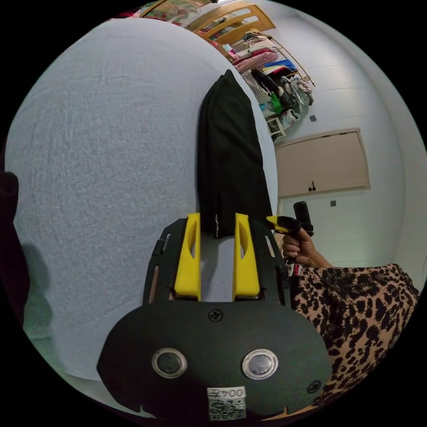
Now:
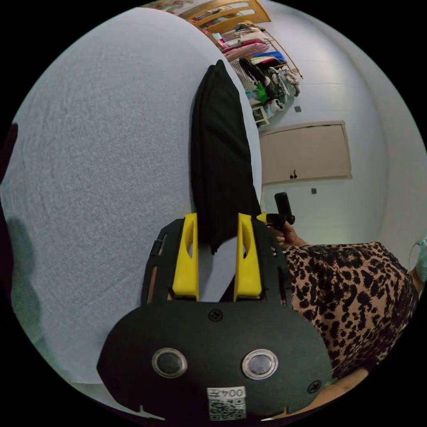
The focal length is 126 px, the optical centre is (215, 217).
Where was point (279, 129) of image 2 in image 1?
[296, 140]
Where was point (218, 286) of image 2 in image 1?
hidden
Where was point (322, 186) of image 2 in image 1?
[341, 198]
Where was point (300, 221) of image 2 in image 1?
[319, 235]
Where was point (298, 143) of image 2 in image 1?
[315, 153]
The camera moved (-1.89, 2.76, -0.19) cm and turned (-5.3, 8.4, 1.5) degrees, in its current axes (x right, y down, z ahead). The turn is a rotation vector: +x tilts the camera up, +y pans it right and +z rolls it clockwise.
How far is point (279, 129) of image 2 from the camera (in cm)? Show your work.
In image 1: (296, 140)
Lens distortion: too large to triangulate
Estimated depth ≈ 179.0 cm
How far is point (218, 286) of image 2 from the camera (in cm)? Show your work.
In image 1: hidden, so can't triangulate
Estimated depth ≈ 24.3 cm
